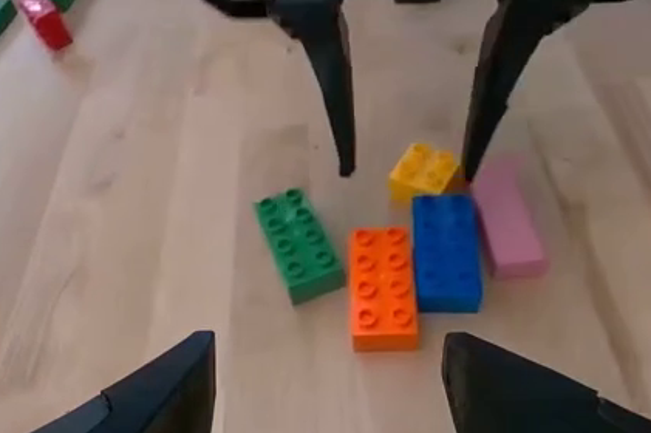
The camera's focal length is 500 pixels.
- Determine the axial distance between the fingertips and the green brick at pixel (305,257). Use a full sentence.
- In the gripper's forward direction, the gap from the tips to the green brick at pixel (305,257) measures 6.4 in.
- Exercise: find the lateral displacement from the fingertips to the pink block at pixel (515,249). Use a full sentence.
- The side offset from the fingertips to the pink block at pixel (515,249) works out to 4.3 in to the right.
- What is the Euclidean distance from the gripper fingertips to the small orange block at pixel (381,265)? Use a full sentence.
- The distance separating the small orange block at pixel (381,265) from the fingertips is 6.2 in.
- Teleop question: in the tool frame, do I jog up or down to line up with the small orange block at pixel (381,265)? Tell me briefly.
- Move the gripper down.
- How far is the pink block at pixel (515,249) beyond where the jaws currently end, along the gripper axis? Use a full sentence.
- To be level with the pink block at pixel (515,249), the gripper must still advance 5.9 in.
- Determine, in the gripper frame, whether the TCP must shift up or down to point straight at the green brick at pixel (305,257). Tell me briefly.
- It's down.
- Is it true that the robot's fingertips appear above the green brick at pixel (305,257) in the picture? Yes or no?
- No.
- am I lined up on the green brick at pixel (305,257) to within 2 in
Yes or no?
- yes
